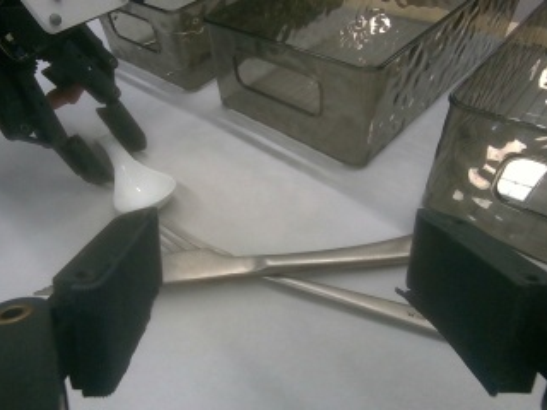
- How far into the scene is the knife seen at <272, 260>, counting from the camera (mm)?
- Approximately 204 millimeters.
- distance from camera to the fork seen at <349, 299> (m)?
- It's roughly 0.197 meters from the lens.
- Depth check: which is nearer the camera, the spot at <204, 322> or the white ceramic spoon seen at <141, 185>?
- That would be the spot at <204, 322>.
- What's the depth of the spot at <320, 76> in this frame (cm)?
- Depth: 23.3 centimeters.
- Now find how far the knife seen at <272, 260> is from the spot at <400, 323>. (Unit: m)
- roughly 0.072 meters
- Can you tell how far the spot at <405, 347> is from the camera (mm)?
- Approximately 181 millimeters.
